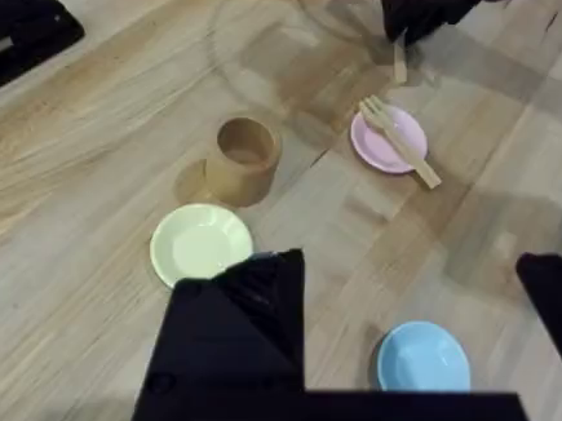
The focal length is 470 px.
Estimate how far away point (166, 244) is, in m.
0.37
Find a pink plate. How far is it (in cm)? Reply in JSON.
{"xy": [375, 149], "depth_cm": 46.1}
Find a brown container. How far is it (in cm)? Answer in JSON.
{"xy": [246, 154], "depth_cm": 41.0}
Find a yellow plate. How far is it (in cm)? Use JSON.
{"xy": [202, 240], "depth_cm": 38.5}
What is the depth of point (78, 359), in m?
0.33
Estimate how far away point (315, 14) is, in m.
0.53
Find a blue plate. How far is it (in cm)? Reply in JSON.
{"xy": [423, 360], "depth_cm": 38.4}
